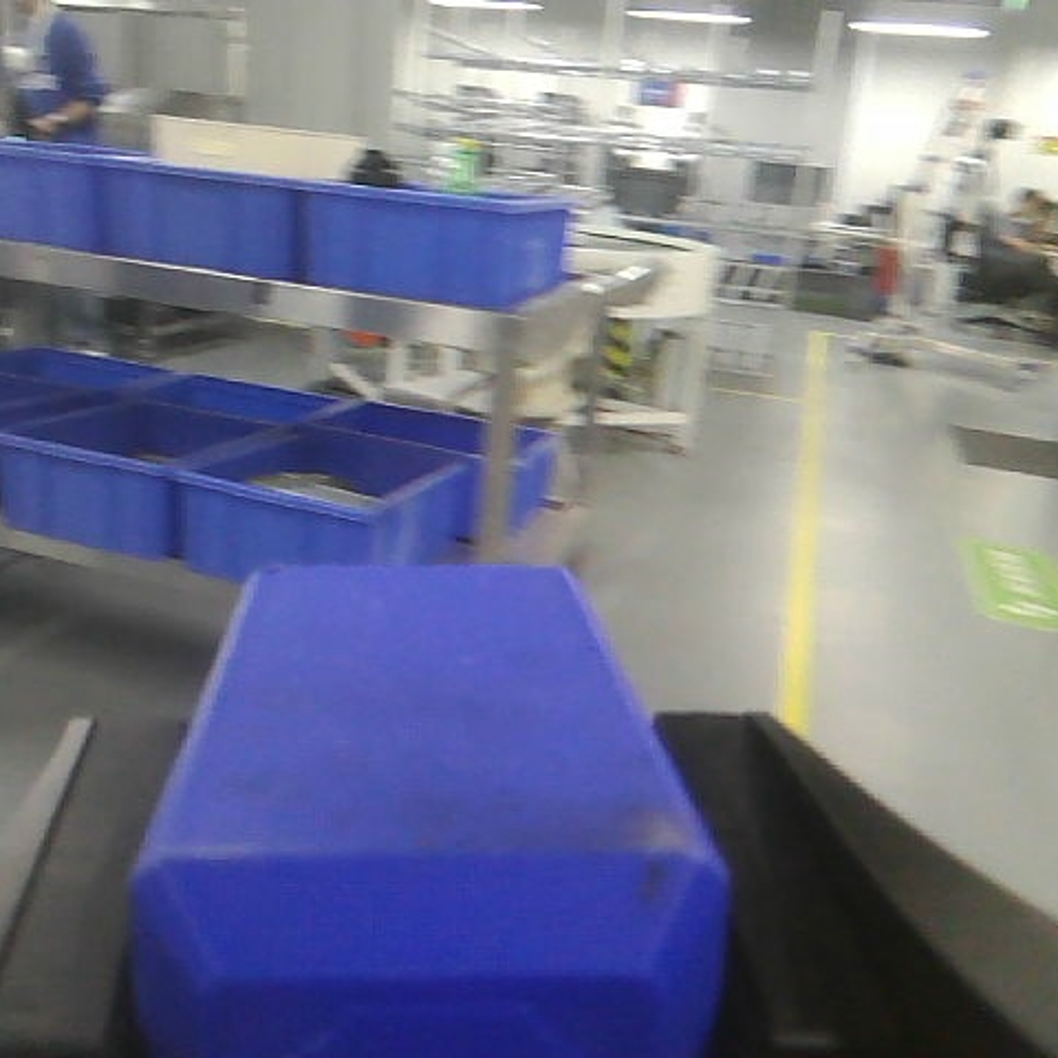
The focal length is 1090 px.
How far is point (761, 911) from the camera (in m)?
0.085
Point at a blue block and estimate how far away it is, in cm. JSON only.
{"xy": [422, 794], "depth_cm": 8.6}
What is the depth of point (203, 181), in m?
1.748
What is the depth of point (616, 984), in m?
0.072
